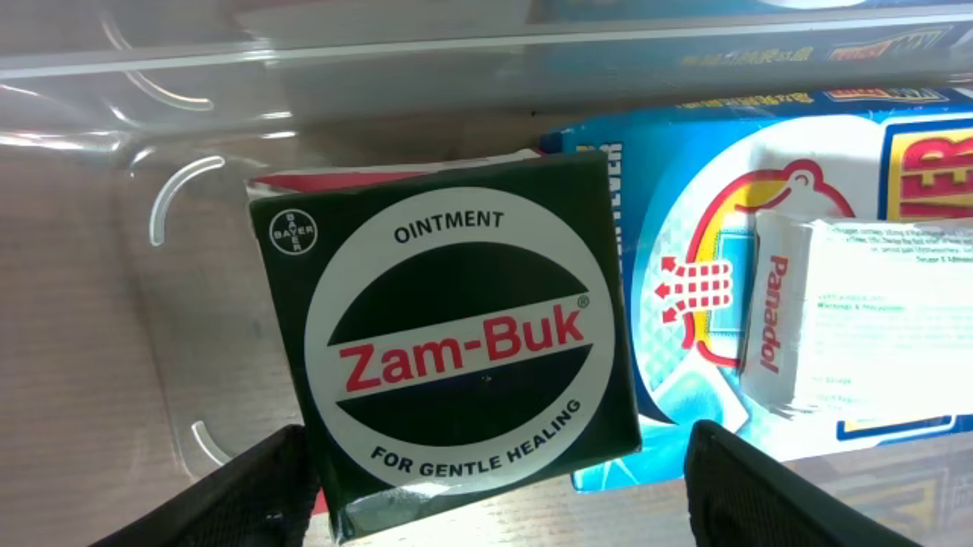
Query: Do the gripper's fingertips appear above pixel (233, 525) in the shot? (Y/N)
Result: Y.
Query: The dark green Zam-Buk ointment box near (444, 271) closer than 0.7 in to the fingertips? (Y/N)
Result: N.
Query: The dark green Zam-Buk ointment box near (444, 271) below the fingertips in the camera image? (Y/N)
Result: N.
